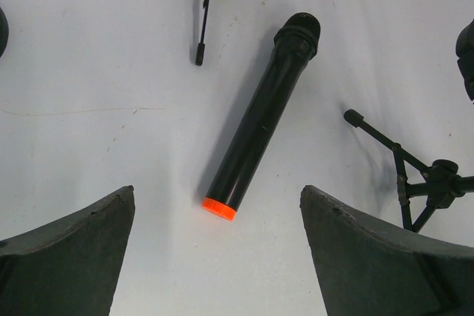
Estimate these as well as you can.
Operator: Based on this wrist cam shot, is the black microphone seen at x=297, y=37 left of where the TCP is now? Return a boolean.
Robot: false
Operator: Depth reading at the black microphone seen at x=297, y=37?
Robot: 301 mm
Operator: Is 620 mm more than the distance from the fingertips to the black tripod stand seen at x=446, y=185? Return a boolean.
Robot: true
